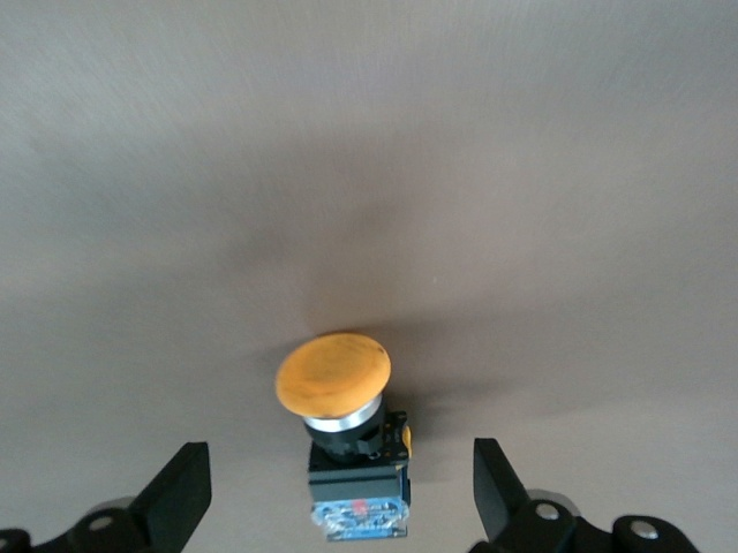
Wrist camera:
Can you see whether the spot at 712,279 or the spot at 698,36 is farther from the camera?

The spot at 712,279.

Is the spot at 70,128 at a shallower depth than the spot at 119,328? Yes or no?

Yes.

quick q: the spot at 285,146 under 300 mm from the cam? Yes or no?

Yes.

For this image, determine the depth of the spot at 667,121. Roughly is fine.

129 mm.

From the camera, how far is the spot at 679,240? Roughly is fine.

144 mm.

